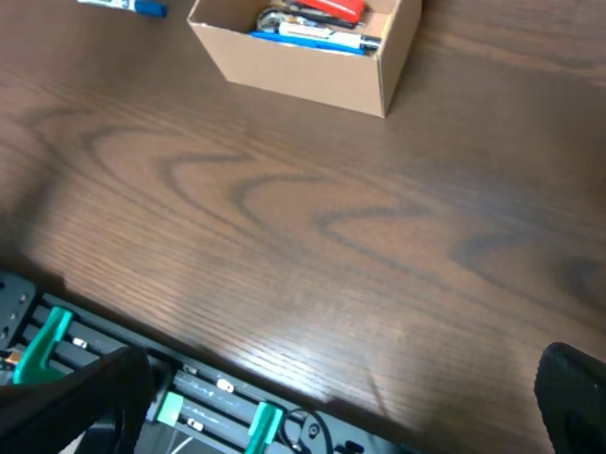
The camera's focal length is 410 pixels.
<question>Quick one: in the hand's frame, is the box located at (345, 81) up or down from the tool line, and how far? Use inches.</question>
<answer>Up: 1.3 inches.</answer>
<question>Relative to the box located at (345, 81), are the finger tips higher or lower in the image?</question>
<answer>Lower.</answer>
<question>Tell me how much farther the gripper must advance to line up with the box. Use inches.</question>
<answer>Roughly 13.3 inches.</answer>
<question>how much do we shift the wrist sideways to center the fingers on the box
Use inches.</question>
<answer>Right: 0.1 inches.</answer>
